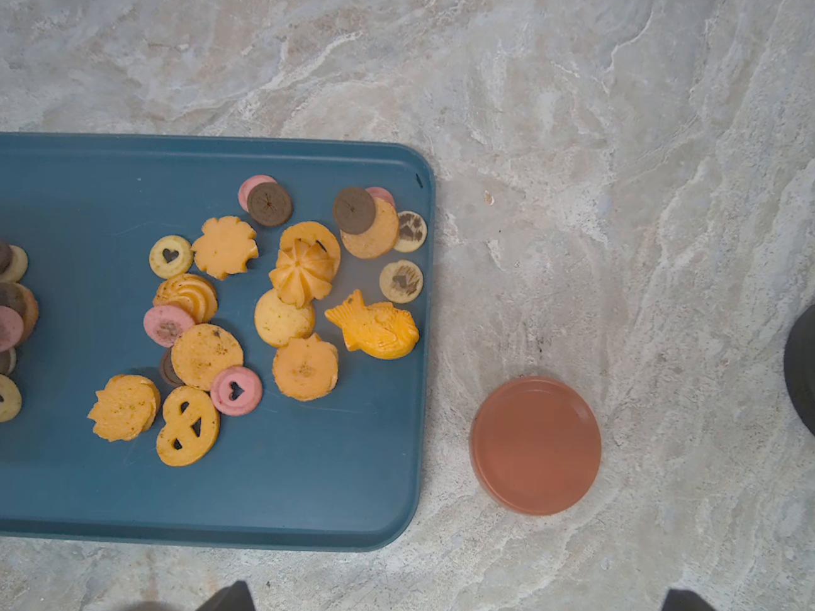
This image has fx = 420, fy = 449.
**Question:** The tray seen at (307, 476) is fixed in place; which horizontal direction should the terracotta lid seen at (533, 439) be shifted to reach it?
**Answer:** Left

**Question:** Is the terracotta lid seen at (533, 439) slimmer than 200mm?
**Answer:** Yes

